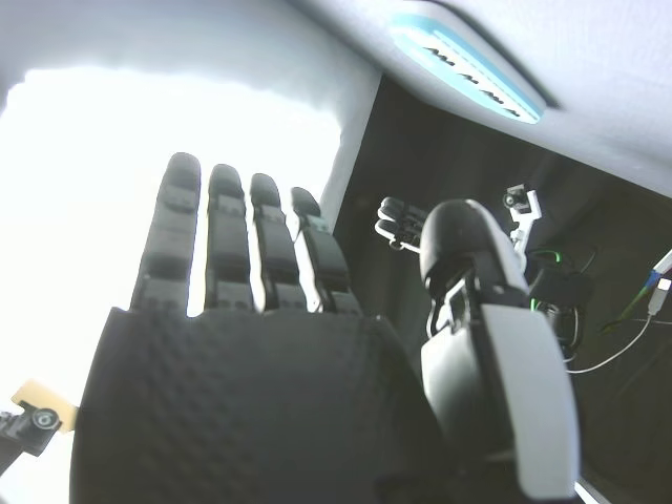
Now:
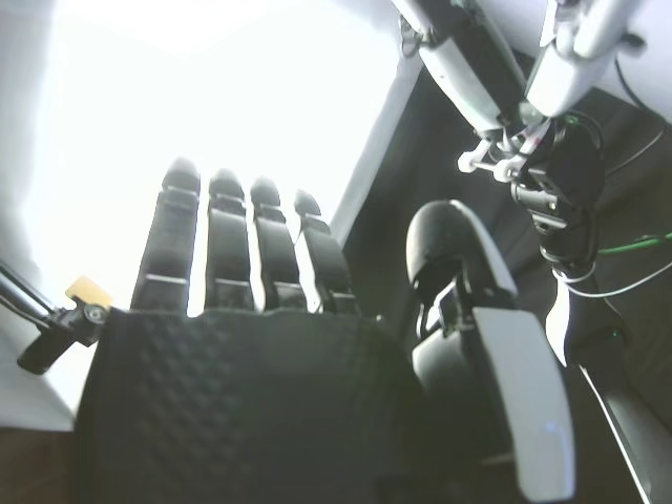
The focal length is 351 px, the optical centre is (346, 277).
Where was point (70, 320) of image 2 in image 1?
[18, 429]
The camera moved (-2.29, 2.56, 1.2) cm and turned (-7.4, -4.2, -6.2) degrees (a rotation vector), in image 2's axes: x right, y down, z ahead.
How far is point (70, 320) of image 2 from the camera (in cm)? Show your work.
Same point in image 1: (18, 429)
Lens distortion: too large to triangulate
Depth ~ 35.3 cm
